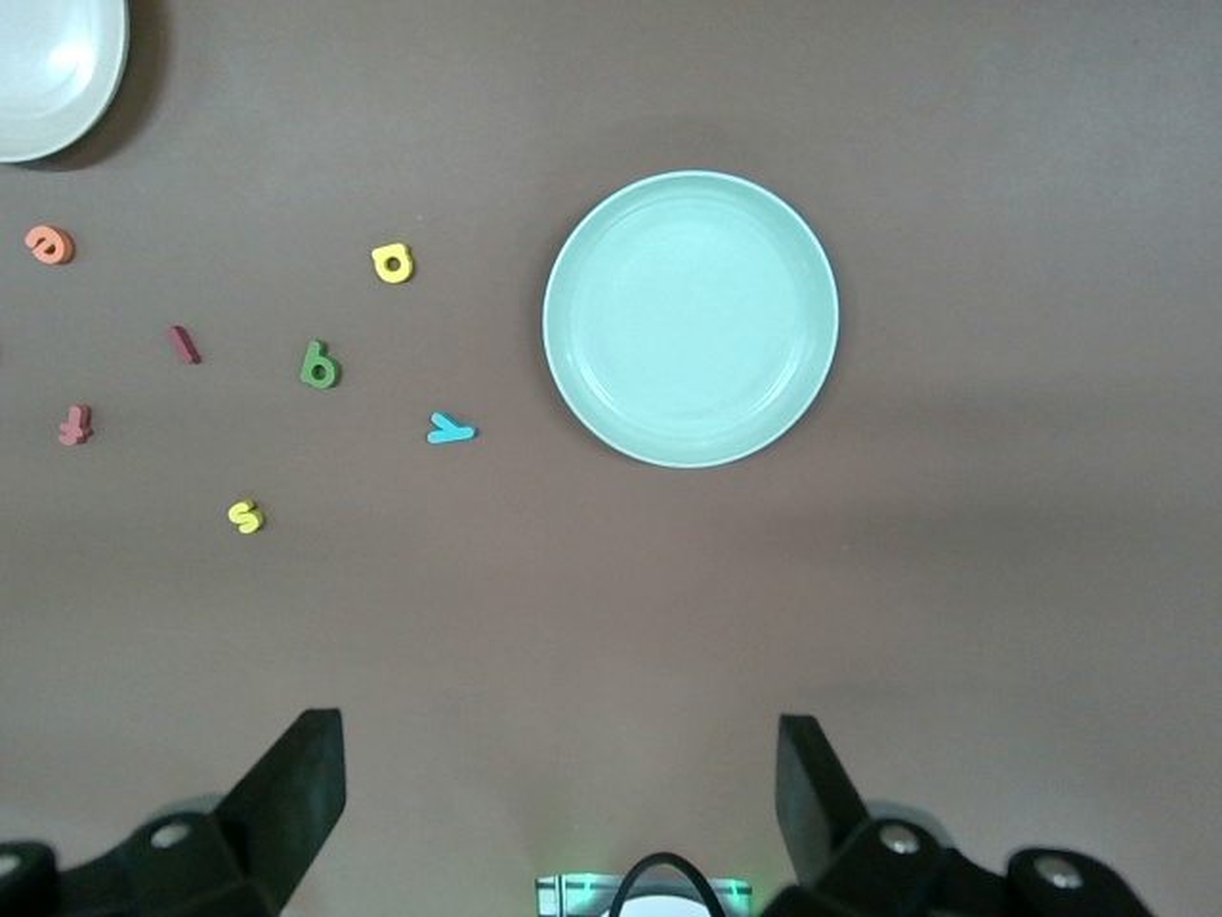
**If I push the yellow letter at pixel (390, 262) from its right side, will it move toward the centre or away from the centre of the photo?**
away from the centre

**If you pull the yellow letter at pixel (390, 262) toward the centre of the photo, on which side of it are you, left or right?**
right

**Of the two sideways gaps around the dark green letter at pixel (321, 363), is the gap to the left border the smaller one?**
yes

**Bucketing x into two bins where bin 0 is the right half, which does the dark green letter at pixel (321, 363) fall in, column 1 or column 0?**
column 1

